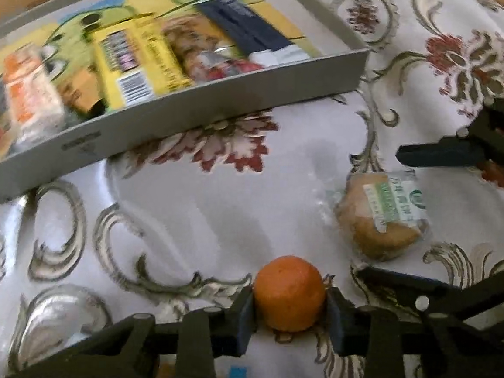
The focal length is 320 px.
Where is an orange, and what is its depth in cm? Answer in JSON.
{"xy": [289, 292], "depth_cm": 13.6}
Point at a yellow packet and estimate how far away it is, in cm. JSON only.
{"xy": [135, 67], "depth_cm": 16.8}
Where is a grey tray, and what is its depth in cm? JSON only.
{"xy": [209, 113], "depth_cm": 17.4}
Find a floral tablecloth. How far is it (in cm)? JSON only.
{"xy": [209, 211], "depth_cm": 17.0}
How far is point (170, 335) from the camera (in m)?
0.09
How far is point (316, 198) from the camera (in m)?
0.19
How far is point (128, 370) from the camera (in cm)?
6.2
